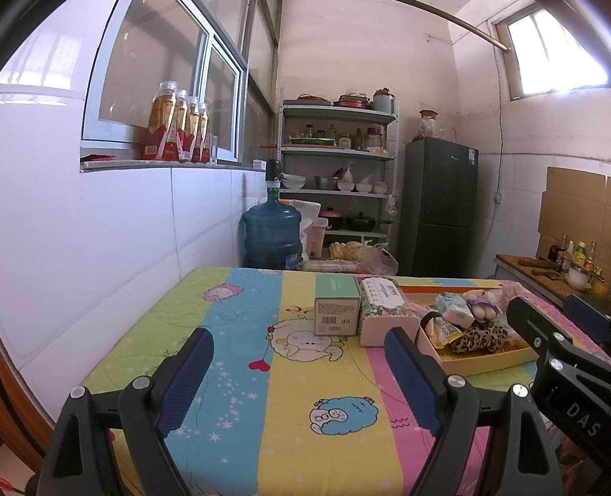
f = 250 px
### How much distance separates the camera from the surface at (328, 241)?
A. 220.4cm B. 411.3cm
A

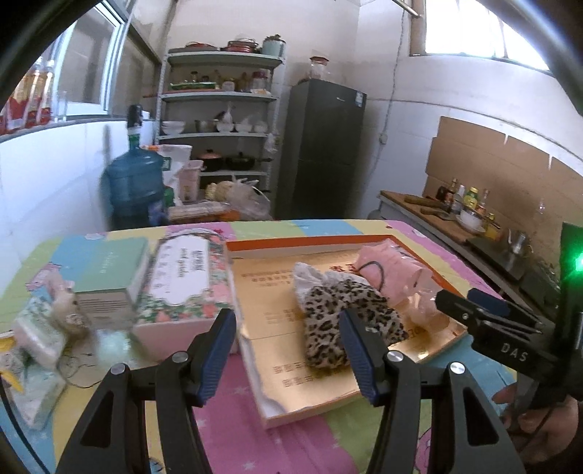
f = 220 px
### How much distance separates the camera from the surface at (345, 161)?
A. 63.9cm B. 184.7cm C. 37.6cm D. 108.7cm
B

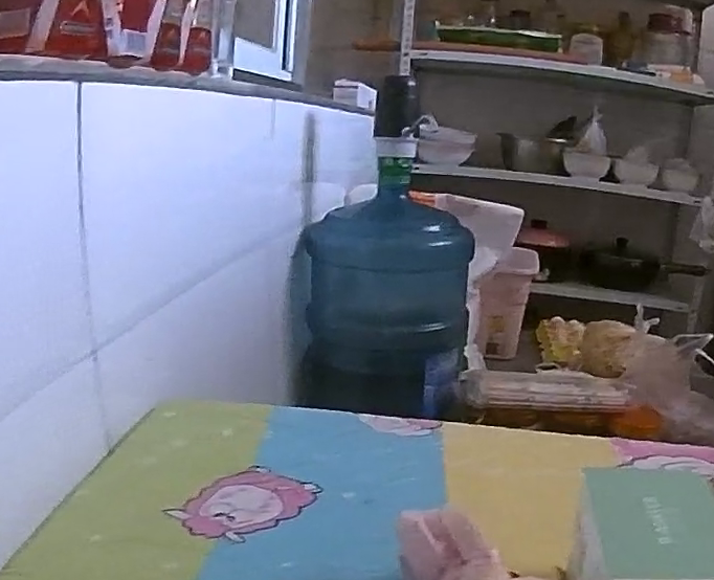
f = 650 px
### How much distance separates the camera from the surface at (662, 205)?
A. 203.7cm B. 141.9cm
A

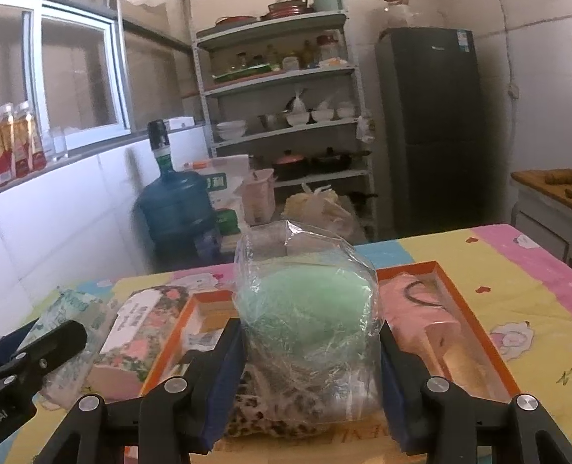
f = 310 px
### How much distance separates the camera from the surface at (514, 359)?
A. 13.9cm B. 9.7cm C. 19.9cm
C

